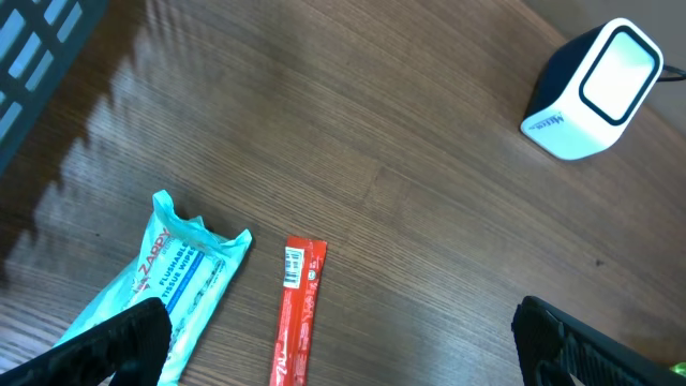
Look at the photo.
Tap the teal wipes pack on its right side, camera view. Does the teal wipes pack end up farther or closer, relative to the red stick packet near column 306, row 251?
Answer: farther
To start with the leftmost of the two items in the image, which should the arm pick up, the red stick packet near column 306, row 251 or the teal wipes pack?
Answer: the teal wipes pack
